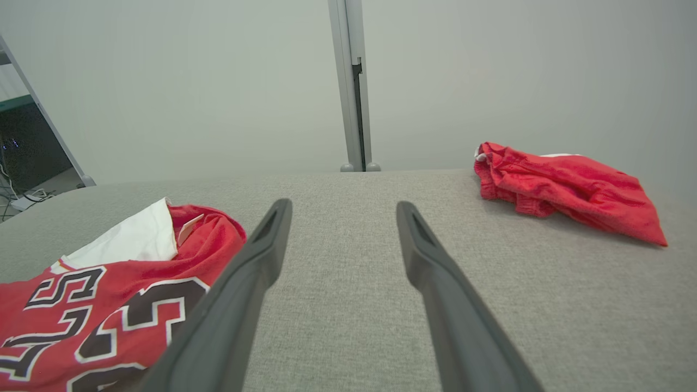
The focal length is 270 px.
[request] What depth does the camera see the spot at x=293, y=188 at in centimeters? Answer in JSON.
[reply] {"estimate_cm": 39.5}
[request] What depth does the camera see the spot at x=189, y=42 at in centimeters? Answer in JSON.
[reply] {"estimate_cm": 63.7}
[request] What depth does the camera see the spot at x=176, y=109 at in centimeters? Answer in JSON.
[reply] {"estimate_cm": 73.7}
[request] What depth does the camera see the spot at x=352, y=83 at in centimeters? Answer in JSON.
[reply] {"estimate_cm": 63.3}
